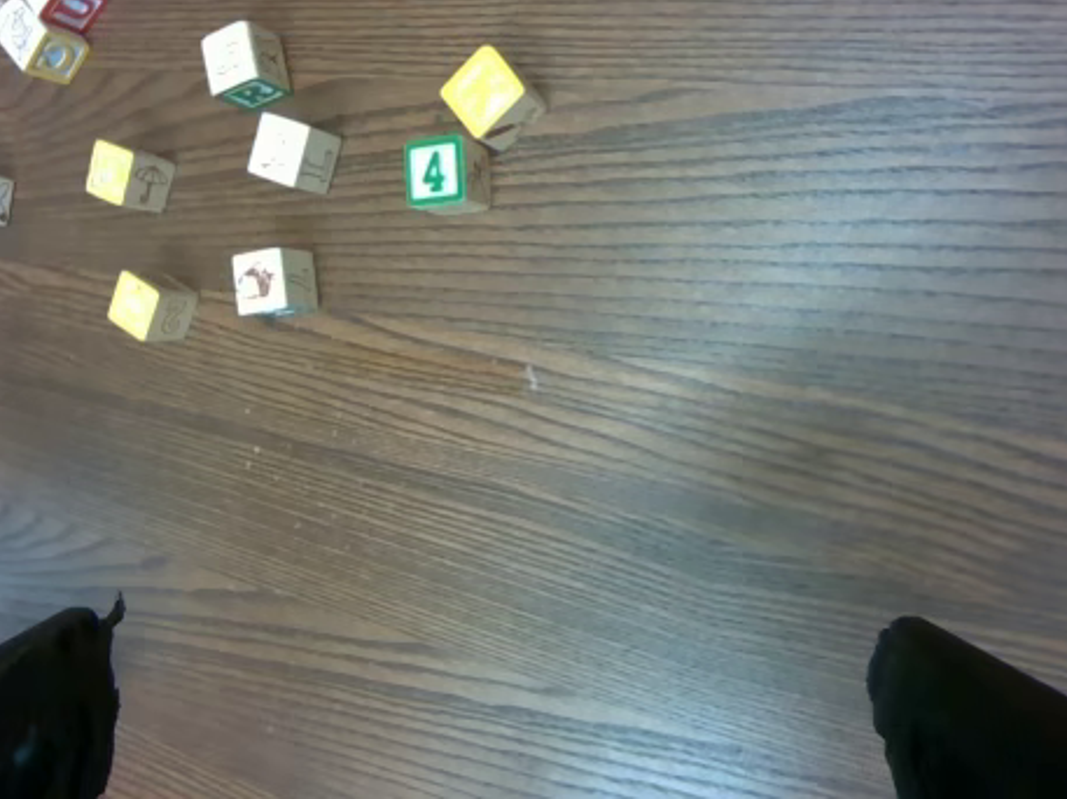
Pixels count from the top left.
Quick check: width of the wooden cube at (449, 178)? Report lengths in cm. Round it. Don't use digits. four centimetres
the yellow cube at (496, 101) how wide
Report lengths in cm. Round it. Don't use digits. four centimetres
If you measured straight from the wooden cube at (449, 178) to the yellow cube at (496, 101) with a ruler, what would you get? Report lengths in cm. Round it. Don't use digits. four centimetres
